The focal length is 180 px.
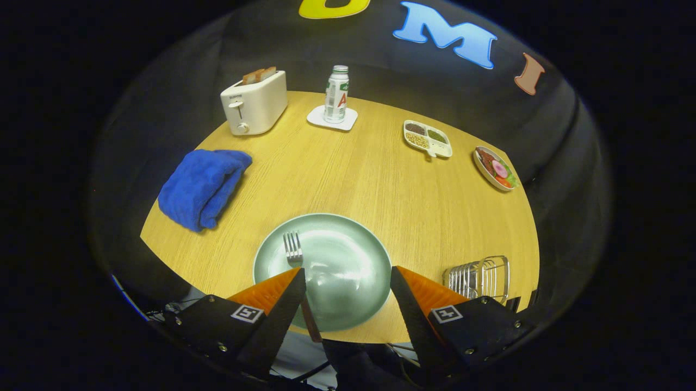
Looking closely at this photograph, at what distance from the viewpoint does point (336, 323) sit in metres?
0.183

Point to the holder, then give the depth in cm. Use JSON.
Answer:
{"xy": [481, 278], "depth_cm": 17.4}

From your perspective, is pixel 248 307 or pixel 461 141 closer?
pixel 248 307

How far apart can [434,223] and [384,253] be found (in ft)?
0.470

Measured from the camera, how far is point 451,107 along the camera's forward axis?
518 mm

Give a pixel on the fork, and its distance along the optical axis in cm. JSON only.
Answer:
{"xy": [293, 251], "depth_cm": 23.9}

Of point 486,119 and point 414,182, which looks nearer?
point 414,182

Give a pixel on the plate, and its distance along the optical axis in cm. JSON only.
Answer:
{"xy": [348, 233], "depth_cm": 26.8}

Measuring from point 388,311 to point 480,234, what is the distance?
28.7 centimetres

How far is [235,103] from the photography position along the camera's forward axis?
0.859ft

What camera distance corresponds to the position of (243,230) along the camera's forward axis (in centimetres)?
24.5

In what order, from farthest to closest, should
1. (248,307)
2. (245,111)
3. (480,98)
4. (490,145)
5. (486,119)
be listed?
(490,145)
(486,119)
(480,98)
(245,111)
(248,307)

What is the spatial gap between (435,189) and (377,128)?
0.267 m

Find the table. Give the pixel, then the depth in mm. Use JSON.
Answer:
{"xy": [375, 179], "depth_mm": 362}

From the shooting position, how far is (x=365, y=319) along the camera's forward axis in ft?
0.613

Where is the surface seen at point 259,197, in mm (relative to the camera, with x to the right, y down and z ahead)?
(-170, -2, 285)

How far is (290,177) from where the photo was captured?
0.324 m

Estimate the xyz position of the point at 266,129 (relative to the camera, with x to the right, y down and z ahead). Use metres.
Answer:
(-0.218, -0.198, 0.368)

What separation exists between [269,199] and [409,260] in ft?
0.898

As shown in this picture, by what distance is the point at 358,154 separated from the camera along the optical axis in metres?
0.397

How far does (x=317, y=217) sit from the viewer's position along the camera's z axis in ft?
0.865
